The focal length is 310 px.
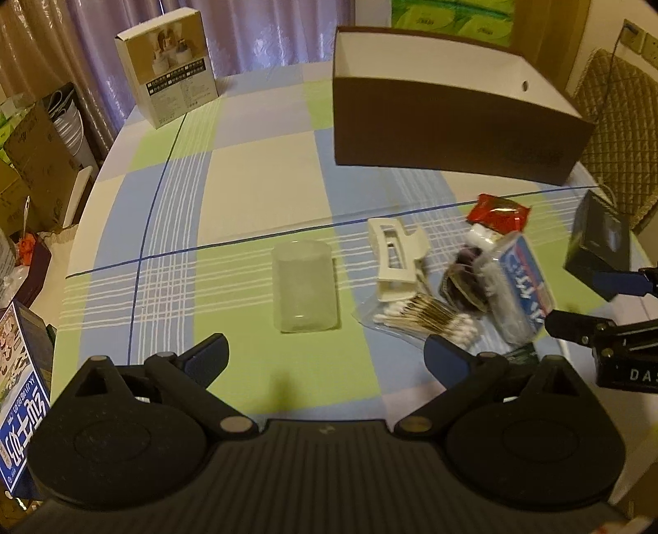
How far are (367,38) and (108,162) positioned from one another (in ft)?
1.624

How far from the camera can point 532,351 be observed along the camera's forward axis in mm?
229

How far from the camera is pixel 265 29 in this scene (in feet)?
3.529

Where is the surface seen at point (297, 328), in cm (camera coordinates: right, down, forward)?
(-2.6, 5.3, 25.1)

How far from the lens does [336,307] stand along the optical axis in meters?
0.262

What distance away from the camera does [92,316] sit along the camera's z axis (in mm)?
259

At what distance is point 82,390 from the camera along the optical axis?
6.2cm

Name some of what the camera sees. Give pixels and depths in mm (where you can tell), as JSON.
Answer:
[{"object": "clear cup", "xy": [303, 287]}, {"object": "checked table", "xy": [255, 173], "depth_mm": 371}]

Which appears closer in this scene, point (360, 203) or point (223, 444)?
point (223, 444)

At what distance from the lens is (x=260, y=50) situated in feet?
3.831

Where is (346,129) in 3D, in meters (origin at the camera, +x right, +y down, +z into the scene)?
(0.021, -0.154, 0.325)

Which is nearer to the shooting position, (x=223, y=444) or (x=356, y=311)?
(x=223, y=444)

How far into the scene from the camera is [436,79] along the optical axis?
1.546ft

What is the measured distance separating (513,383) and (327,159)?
35.5 centimetres

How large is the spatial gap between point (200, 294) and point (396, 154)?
0.896 feet

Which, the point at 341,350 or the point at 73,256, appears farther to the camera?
the point at 73,256

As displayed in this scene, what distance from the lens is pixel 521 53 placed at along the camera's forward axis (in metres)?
0.386

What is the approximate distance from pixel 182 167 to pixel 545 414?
456mm
